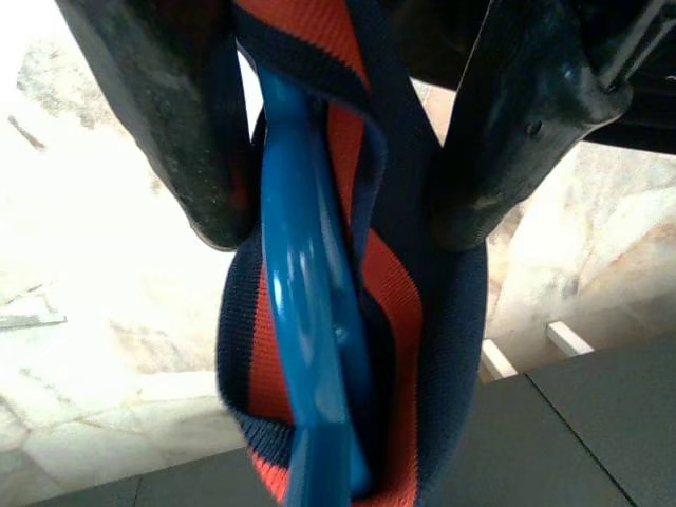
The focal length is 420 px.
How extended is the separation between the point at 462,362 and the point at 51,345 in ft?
3.44

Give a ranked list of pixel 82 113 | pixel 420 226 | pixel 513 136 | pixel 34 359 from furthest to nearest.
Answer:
pixel 34 359, pixel 82 113, pixel 420 226, pixel 513 136

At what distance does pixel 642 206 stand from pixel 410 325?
3.728 ft

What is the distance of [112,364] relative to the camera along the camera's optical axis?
94.8cm

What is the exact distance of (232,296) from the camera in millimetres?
79

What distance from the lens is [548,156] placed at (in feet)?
0.22

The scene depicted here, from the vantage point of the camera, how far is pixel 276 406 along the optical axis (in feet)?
0.23

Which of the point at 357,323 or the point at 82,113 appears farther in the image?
the point at 82,113

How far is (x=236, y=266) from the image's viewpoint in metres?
0.08

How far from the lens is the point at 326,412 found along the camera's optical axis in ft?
0.21

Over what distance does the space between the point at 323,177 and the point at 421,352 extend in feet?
0.17

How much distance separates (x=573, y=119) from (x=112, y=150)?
0.84 meters

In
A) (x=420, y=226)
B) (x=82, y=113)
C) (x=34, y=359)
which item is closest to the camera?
(x=420, y=226)

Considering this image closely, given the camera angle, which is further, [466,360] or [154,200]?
[154,200]

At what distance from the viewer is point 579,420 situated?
2.388ft

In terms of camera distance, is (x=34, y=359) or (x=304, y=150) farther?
(x=34, y=359)

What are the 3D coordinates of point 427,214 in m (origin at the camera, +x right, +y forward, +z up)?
(0.019, 0.092, 0.009)

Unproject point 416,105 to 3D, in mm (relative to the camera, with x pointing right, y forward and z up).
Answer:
(18, 95, 34)

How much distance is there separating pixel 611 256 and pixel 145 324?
3.668 ft

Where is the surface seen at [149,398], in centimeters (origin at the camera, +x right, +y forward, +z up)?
(-45.3, 100.2, -33.7)

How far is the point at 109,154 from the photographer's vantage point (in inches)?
29.69

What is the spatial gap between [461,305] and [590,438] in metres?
0.76

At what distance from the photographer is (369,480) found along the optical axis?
7.9 centimetres
